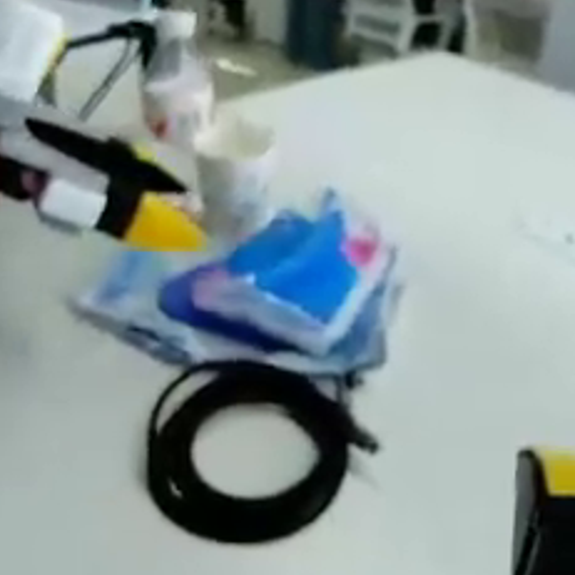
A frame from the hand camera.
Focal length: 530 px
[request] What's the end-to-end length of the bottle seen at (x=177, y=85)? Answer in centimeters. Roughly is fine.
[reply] 12 centimeters.
